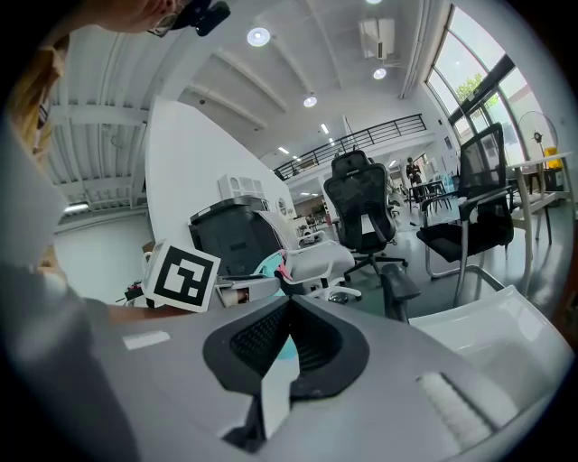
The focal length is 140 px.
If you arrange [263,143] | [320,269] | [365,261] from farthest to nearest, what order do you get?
[263,143] → [365,261] → [320,269]

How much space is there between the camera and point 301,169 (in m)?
6.10

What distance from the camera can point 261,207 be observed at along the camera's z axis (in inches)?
40.67

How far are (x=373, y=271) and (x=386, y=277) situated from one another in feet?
4.53

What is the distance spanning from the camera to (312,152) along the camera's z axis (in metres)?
5.70

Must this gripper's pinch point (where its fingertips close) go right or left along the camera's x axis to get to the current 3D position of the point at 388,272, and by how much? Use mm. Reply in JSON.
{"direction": "right", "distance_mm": 155}

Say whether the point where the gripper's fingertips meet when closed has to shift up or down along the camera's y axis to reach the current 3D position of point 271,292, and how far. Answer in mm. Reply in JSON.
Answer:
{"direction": "down", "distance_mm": 51}

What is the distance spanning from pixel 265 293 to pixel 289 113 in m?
6.80

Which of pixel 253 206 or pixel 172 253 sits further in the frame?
pixel 253 206

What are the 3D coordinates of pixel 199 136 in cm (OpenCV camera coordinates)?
(-160.7, -164.1, 185.9)

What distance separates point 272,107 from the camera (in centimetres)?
462.9

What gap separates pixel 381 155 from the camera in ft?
12.98

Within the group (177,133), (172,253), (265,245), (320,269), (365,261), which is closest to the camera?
(172,253)

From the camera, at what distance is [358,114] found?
4.08 m

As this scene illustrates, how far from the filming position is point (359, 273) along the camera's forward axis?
1321mm

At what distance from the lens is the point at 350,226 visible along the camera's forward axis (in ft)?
3.69

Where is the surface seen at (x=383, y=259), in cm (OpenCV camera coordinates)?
(95.6, 30.7, 122.9)

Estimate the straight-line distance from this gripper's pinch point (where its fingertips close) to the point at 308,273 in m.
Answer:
0.79

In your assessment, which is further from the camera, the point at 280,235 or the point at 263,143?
the point at 263,143

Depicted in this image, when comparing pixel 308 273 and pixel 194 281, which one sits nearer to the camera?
pixel 194 281

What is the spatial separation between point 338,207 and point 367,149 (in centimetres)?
458.0

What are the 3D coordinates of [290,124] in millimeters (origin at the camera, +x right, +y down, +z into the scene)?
(-3, -4635, 5100)

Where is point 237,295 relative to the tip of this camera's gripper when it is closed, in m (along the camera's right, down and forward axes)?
(-0.064, 0.035, 0.059)

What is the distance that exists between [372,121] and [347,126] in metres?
1.05

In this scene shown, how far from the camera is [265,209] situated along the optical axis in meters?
1.08

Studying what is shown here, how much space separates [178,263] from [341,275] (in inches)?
55.61

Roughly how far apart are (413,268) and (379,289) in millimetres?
453
